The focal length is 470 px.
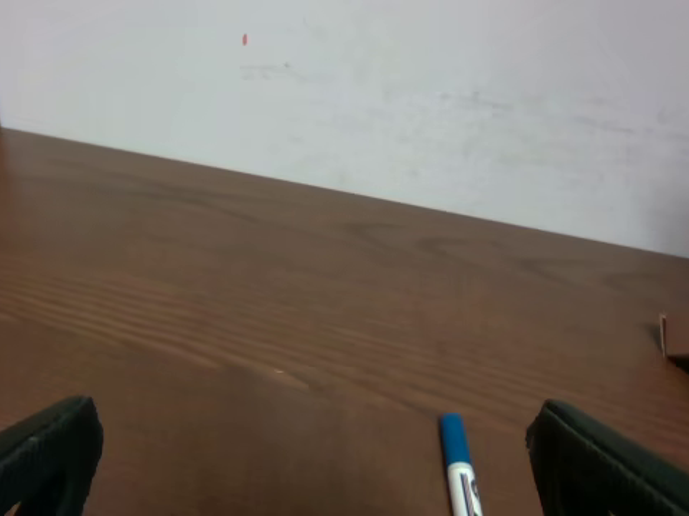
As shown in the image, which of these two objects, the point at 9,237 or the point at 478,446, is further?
the point at 9,237

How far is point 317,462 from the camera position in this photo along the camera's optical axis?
274 mm

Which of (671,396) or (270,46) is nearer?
(671,396)

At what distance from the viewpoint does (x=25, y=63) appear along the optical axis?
0.60 metres

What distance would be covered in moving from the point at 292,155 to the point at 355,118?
97 millimetres

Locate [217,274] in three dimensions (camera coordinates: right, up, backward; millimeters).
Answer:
(-118, -15, -423)

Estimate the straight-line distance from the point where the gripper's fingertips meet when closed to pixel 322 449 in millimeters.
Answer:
205

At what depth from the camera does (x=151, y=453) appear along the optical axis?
0.26 meters

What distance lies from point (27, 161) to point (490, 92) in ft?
1.90

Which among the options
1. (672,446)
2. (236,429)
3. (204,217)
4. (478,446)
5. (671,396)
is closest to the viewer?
(236,429)

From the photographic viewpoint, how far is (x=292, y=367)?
33.7cm

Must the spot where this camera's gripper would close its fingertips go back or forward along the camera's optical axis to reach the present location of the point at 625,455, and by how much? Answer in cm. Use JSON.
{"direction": "back", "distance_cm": 2.1}

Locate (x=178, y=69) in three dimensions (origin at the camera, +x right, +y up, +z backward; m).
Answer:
(-0.212, 0.241, -0.580)

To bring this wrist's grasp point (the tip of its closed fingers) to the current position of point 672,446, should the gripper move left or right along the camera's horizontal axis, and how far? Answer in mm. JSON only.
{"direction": "right", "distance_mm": 234}

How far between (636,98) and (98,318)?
59.4cm

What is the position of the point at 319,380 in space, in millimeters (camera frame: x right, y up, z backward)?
(-18, -87, -331)

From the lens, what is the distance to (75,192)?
517mm

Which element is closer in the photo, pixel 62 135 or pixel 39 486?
pixel 39 486

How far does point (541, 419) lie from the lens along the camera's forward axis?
0.312ft

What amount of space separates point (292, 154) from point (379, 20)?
0.19 meters

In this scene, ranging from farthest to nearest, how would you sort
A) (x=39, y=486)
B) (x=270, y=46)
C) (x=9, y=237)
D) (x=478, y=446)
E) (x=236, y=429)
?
(x=270, y=46), (x=9, y=237), (x=478, y=446), (x=236, y=429), (x=39, y=486)

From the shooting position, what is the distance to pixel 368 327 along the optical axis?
0.39m

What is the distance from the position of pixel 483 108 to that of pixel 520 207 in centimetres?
14.0

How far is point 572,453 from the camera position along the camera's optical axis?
8.4 cm

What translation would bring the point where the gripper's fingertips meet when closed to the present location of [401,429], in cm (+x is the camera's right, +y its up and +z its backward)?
(4.4, -7.8, -21.2)

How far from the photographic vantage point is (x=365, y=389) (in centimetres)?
33.2

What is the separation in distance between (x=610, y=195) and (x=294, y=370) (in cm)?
47.6
